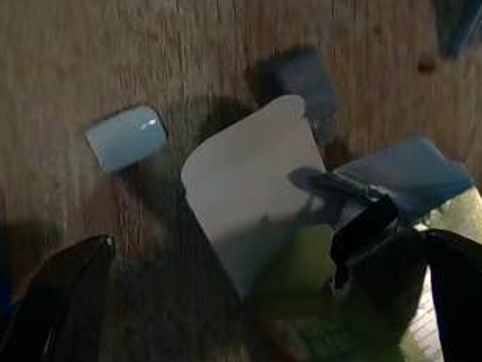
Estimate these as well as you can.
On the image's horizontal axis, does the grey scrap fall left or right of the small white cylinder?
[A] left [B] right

B

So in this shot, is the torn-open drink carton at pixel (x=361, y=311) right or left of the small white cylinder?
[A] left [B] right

B

